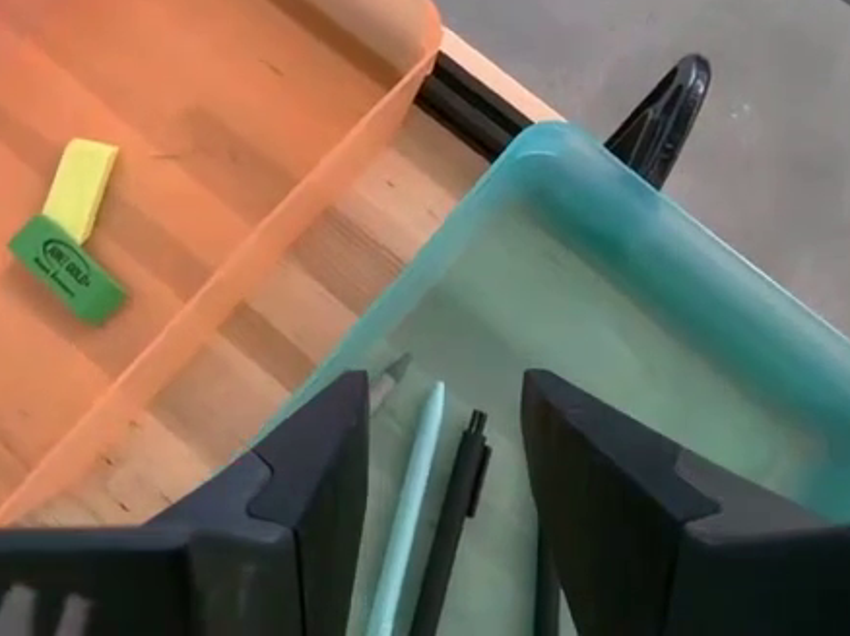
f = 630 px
1. I'm trying to figure out which is farther from the gripper's fingertips, the grey pen near (x=389, y=377) or the mint-green bin near (x=569, y=280). Which is it?
mint-green bin
2. I'm trying to figure out which is farther from the gripper's fingertips, the light blue pen near (x=385, y=607) or the green eraser near (x=43, y=247). Which is it?
green eraser
3. Seen in this image, does the yellow eraser near (x=78, y=189) lie right or left of the gripper?
left
